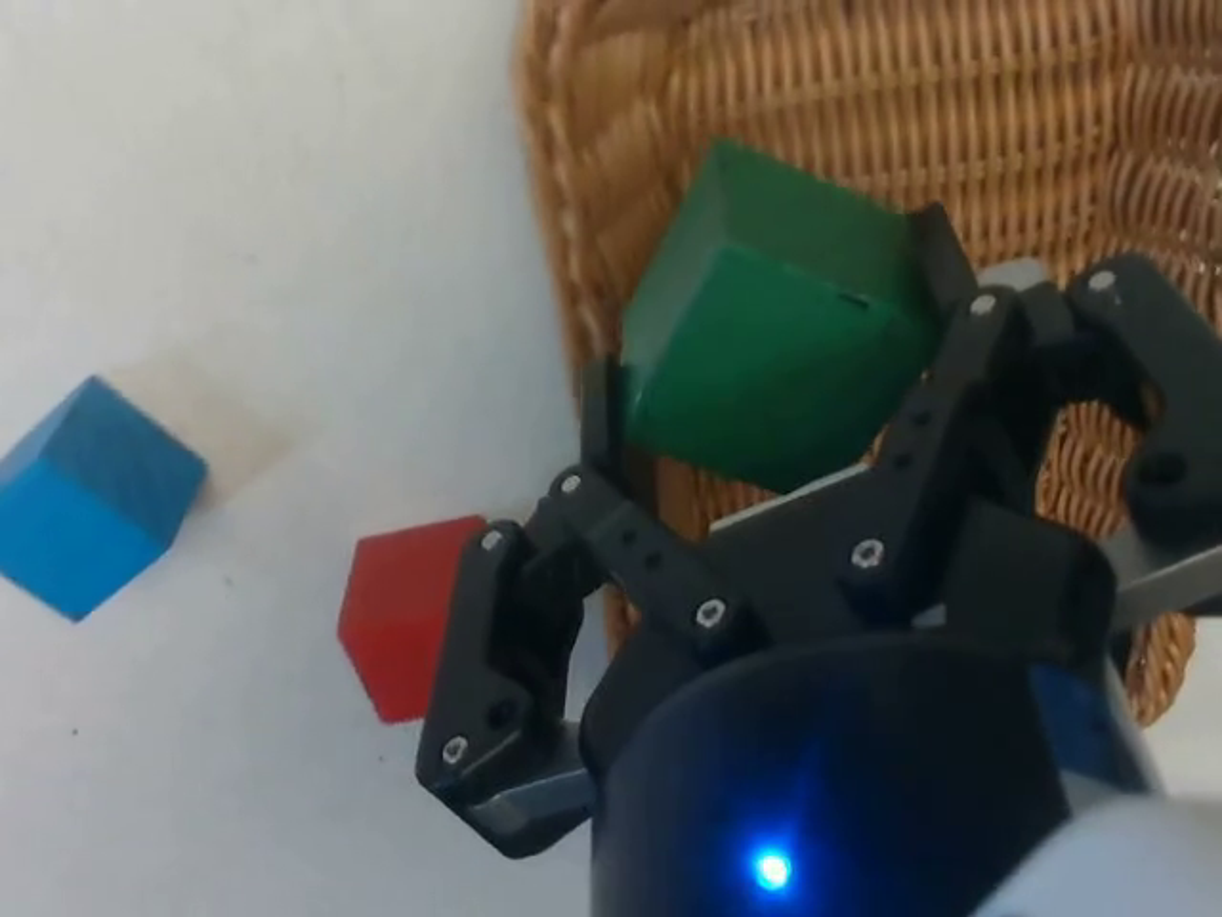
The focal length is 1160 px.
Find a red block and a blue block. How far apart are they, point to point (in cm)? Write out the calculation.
Red block: at (401, 581), depth: about 41.0 cm
Blue block: at (100, 486), depth: about 36.6 cm
Difference across the image: about 9.2 cm
Depth difference = 41.0 - 36.6 = 4.4 cm
Distance = sqrt(difference across the image^2 + depth difference^2) = sqrt(9.2^2 + 4.4^2) = 10.2 cm
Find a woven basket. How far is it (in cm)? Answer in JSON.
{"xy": [1058, 123], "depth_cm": 33.6}
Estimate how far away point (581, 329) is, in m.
0.32
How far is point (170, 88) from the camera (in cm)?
33.9
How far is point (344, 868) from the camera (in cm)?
55.2
